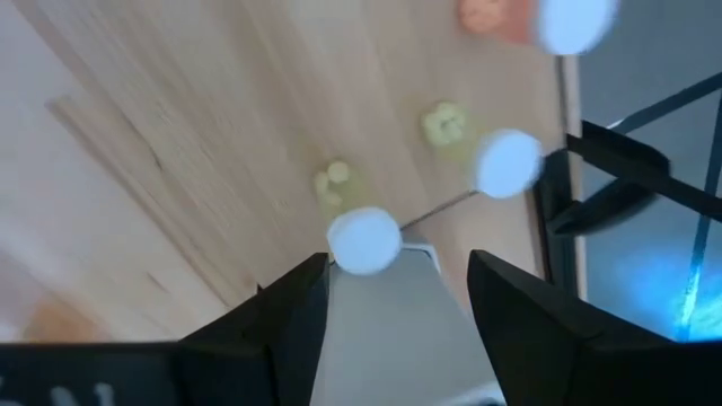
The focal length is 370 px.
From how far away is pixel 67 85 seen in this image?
0.175 metres

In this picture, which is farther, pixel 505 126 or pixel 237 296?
pixel 237 296

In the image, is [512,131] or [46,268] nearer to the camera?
[512,131]

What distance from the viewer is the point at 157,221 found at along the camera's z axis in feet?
0.728

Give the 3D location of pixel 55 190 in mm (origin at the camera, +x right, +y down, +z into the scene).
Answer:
(-170, -8, 197)

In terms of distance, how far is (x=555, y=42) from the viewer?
0.118m

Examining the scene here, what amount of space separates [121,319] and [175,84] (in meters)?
0.188

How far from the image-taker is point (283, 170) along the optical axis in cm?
18.0

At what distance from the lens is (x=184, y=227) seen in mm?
229

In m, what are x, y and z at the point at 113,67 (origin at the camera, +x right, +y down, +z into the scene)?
(-0.098, -0.053, 0.139)

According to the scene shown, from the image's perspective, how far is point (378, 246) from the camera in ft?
0.465

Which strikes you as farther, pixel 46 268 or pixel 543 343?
pixel 46 268

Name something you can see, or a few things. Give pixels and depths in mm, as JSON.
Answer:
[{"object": "yellow-green bottles", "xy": [363, 239], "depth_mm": 139}]

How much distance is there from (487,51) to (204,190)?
153 millimetres

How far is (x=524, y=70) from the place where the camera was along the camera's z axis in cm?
18.8

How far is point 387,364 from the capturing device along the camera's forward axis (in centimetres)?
15.7

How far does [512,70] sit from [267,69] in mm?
122

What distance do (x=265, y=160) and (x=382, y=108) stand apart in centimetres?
6.2
